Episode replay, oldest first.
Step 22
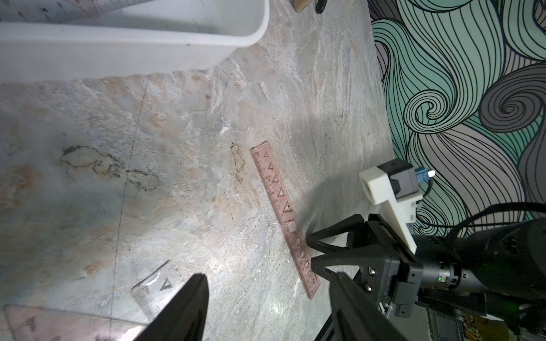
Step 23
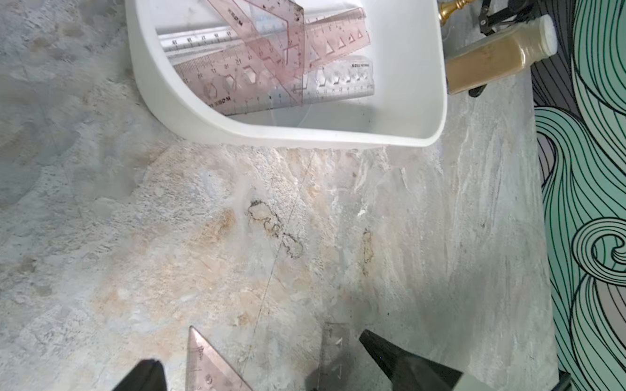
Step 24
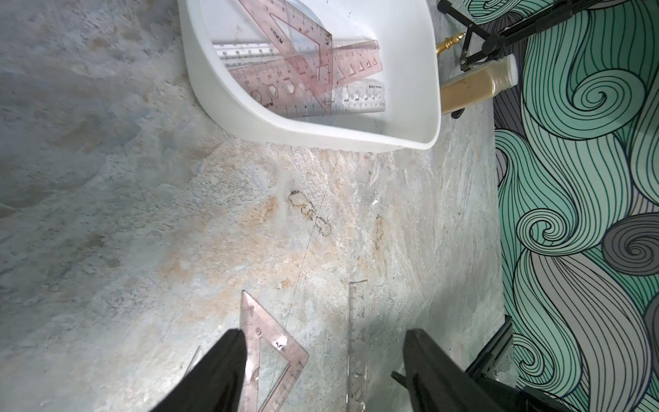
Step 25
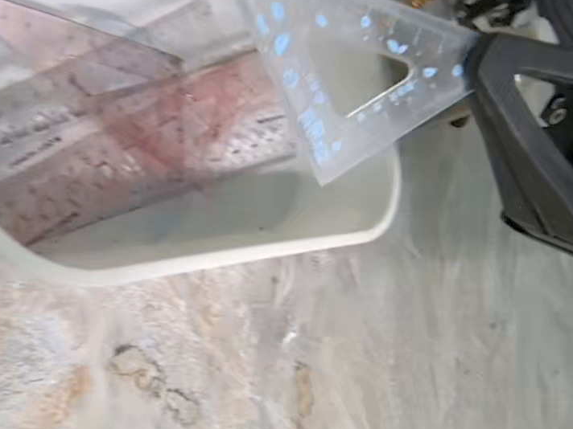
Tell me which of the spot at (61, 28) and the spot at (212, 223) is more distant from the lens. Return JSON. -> {"value": "spot at (212, 223)"}
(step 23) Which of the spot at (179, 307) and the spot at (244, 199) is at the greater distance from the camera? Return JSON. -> {"value": "spot at (244, 199)"}
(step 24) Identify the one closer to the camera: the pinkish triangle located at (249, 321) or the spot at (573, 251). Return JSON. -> {"value": "pinkish triangle located at (249, 321)"}
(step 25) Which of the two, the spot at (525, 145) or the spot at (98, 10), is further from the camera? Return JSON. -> {"value": "spot at (98, 10)"}
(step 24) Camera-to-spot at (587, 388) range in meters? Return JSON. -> {"value_m": 0.546}
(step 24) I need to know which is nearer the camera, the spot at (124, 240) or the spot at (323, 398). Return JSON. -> {"value": "spot at (124, 240)"}
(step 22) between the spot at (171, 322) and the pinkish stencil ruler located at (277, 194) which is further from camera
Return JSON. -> {"value": "pinkish stencil ruler located at (277, 194)"}
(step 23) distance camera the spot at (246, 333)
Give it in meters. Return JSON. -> {"value_m": 0.205}
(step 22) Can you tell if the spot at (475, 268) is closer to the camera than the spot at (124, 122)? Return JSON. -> {"value": false}
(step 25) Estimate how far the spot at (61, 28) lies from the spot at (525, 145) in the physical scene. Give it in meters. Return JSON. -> {"value_m": 0.205}
